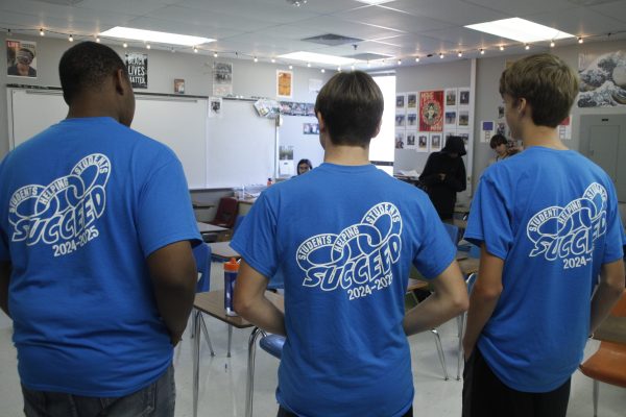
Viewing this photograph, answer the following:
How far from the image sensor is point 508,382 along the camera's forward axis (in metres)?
1.43

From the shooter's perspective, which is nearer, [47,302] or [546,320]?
[47,302]

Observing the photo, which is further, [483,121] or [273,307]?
[483,121]

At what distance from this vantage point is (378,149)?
8961 millimetres

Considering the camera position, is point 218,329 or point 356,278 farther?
point 218,329

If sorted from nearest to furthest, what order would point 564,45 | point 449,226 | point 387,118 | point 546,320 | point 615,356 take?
1. point 546,320
2. point 615,356
3. point 449,226
4. point 564,45
5. point 387,118

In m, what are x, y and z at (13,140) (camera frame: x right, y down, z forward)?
(-3.34, -0.76, 6.00)

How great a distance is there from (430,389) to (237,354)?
51.7 inches

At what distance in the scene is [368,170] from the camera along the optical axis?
1.18 m

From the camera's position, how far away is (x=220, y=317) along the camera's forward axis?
93.9 inches

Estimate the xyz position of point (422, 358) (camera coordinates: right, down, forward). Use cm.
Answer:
(74, 102, 367)

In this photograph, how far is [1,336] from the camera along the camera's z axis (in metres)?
3.94

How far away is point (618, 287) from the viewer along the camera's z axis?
154 cm

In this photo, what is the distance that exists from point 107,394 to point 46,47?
19.6ft

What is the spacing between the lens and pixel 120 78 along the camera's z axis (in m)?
1.30

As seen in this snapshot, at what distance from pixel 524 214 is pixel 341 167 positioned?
52 cm

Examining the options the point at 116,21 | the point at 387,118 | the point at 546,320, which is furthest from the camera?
the point at 387,118

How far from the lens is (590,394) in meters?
3.17

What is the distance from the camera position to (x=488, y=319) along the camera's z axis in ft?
4.72

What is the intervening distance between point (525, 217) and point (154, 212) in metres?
0.90

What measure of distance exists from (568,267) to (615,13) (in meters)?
4.24

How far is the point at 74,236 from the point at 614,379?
2367 millimetres

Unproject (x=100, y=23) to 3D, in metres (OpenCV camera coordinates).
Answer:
(-2.12, -1.85, 5.39)
